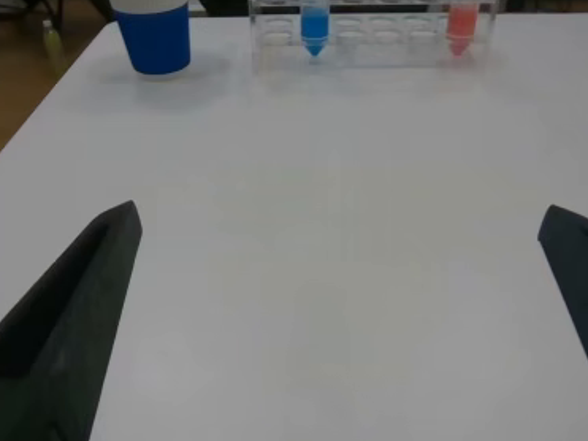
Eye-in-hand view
So how far away from us is the blue-banded cup at (x=152, y=18) in this picture?
Answer: 0.469 meters
How far is the spot at pixel (x=164, y=238) from where the picture was taken?
Answer: 0.335 meters
Based on this photo, what's the distance between the blue-banded cup at (x=152, y=18) and the spot at pixel (x=208, y=341)?
Answer: 0.327 meters
Is the distance from the camera to the spot at pixel (x=162, y=240) smaller than the distance from the camera to the spot at pixel (x=425, y=386)?
Answer: nope
Find which of the spot at pixel (x=208, y=341) and the spot at pixel (x=439, y=86) lies farther from the camera.
Answer: the spot at pixel (x=439, y=86)
